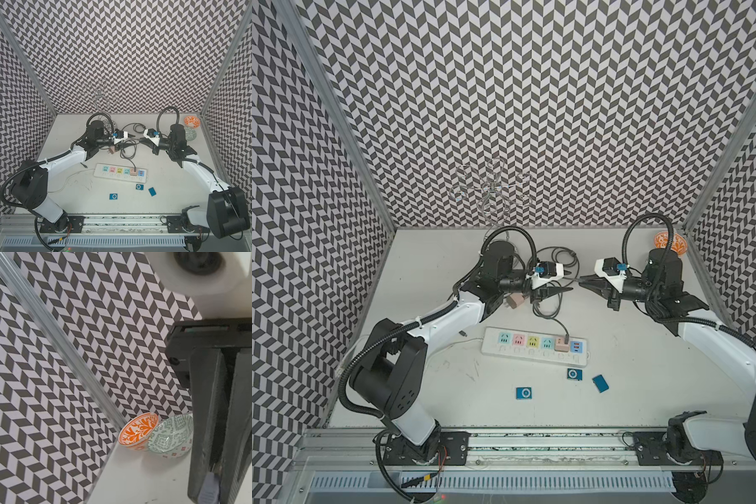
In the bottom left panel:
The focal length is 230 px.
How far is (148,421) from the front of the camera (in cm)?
62.4

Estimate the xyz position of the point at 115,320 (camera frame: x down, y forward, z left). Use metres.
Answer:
(-0.137, 0.655, 0.017)

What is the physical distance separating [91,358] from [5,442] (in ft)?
0.982

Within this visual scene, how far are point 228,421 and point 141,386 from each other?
0.614 m

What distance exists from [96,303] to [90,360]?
0.156 m

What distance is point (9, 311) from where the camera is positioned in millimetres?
629

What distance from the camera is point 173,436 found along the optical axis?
532 mm

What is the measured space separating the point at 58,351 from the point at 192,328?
0.587m

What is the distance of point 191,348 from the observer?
135mm

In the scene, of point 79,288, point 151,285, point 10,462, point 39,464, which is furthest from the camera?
point 79,288

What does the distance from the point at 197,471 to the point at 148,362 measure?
57.8 cm

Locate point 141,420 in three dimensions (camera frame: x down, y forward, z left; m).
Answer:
(0.112, 0.635, -0.047)

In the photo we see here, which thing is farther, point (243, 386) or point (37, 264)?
point (37, 264)

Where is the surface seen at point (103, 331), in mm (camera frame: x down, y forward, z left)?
(-114, 678, 47)

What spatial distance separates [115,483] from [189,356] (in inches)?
19.18

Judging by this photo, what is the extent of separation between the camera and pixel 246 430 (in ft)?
0.330

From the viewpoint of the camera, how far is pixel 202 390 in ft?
0.390

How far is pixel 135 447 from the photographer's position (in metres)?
0.559

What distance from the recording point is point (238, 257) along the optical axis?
71 millimetres

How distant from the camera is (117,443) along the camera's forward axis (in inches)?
27.02

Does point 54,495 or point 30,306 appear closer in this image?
point 54,495

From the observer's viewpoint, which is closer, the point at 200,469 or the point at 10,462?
the point at 200,469

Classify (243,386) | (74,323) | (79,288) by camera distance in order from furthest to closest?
(74,323) → (79,288) → (243,386)
